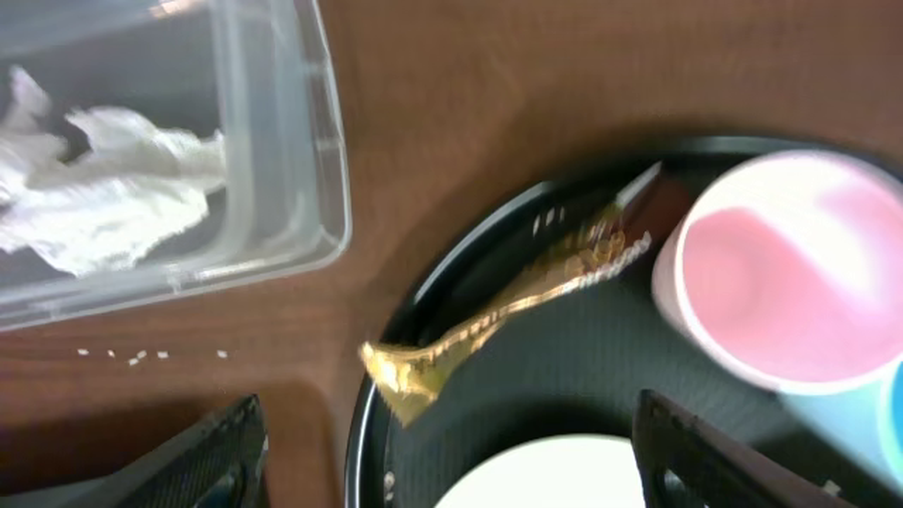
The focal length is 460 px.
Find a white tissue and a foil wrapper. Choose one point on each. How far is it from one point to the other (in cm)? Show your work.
White tissue: pixel (102, 205), depth ≈ 24.0 cm
Foil wrapper: pixel (635, 220), depth ≈ 20.7 cm
Offset across the image ≈ 26.9 cm
Depth offset = 24.0 − 20.7 = 3.3 cm
Straight-line distance = √(offset across the image² + depth offset²) = √(26.9² + 3.3²) = 27.1 cm
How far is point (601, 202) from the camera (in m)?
0.243
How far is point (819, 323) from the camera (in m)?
0.180
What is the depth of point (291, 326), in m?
0.267
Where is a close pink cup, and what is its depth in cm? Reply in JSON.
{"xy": [779, 273], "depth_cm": 20.8}
